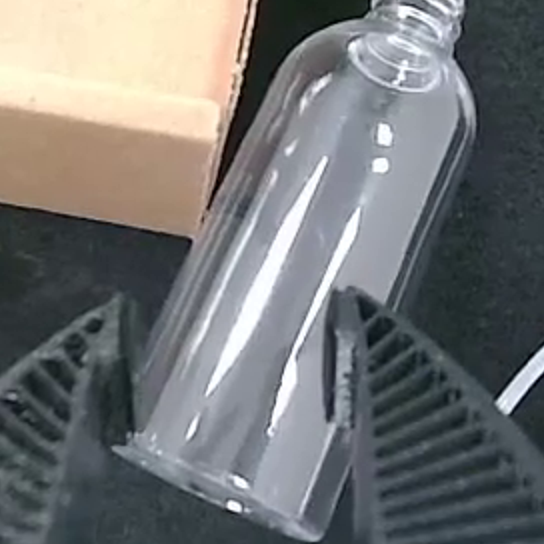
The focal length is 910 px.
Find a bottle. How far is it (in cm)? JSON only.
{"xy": [331, 201], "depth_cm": 15.9}
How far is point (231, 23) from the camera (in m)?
0.206
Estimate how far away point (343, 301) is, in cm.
13.2
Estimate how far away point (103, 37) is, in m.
0.204
